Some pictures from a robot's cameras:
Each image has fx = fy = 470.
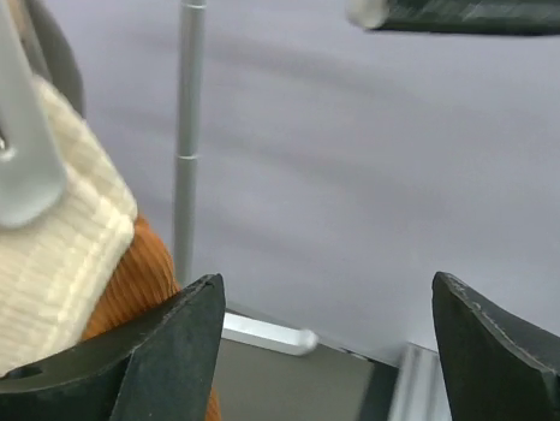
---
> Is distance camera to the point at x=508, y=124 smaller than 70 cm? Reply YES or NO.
YES
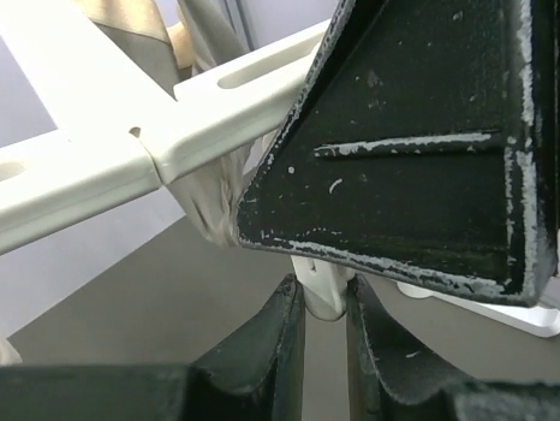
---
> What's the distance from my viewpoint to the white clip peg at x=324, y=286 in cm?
12.7 cm
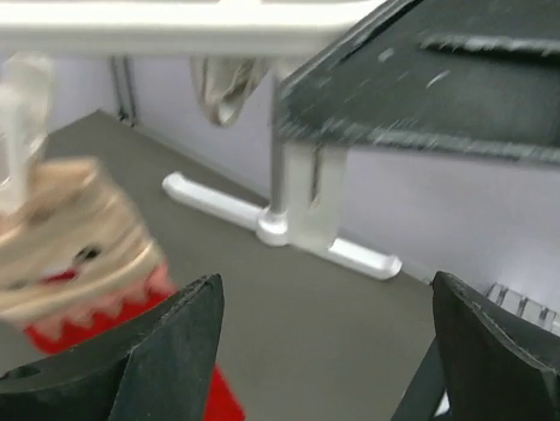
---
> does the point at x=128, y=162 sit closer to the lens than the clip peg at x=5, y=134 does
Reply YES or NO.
NO
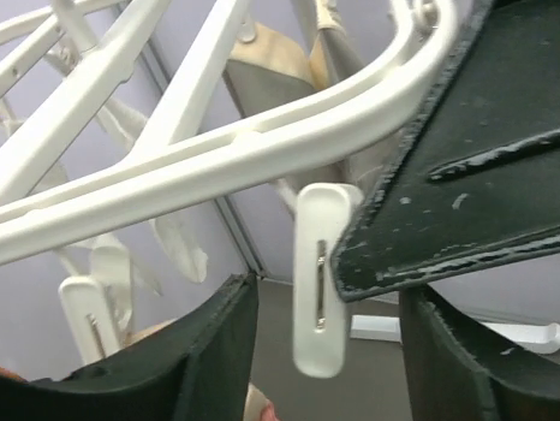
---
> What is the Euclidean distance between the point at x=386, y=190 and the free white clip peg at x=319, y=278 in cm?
2.8 cm
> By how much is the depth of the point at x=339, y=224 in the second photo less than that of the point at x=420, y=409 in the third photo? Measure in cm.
42.2 cm
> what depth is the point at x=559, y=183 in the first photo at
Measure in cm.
49.8 cm
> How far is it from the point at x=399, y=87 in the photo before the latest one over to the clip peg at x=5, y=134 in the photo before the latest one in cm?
11.6 cm
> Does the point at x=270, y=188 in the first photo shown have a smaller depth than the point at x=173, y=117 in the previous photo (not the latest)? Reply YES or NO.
YES
